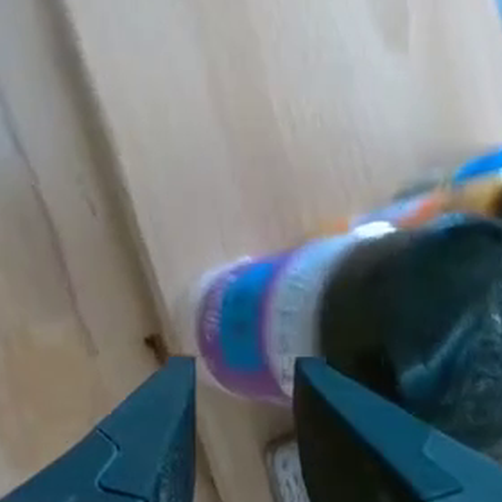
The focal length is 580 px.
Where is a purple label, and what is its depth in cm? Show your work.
Pixel: (237, 298)
Opposite edges: (242, 264), (242, 395)
Apparent span = 395 - 264 = 131 px
Real span ≈ 3.7 cm
Depth = focal length · real span / apparent span = 580 · 3.7 / 131 = 16.4 cm
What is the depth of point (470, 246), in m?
0.108
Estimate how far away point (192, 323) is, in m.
0.201
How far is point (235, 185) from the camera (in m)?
0.212
